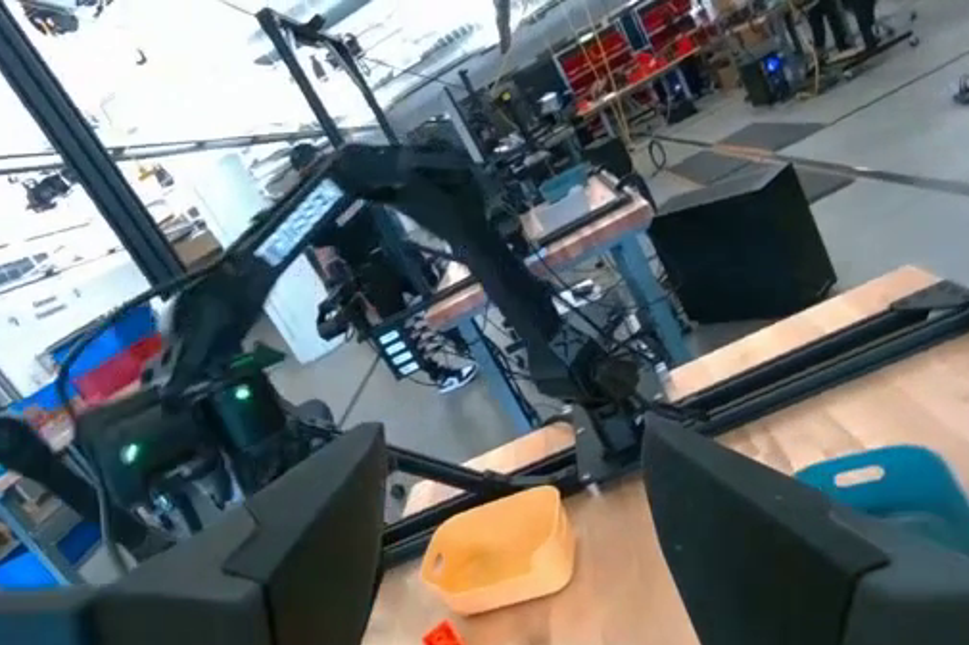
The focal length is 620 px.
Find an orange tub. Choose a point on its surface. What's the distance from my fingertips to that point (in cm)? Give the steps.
Where the fingertips would meet: pixel (527, 447), depth ~ 10.9 cm
Orange tub: pixel (499, 553), depth ~ 67.0 cm
Ahead = object depth - fingertip depth = 67.0 - 10.9 = 56.1 cm
Right of the fingertips ~ 2.5 cm
Down from the fingertips ~ 21.1 cm
Total distance = sqrt(ahead**2 + right**2 + down**2) = sqrt(56.1**2 + 2.5**2 + 21.1**2) = 60.0 cm
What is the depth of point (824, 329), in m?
0.731
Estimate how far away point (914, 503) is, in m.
0.454
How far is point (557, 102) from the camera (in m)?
4.881
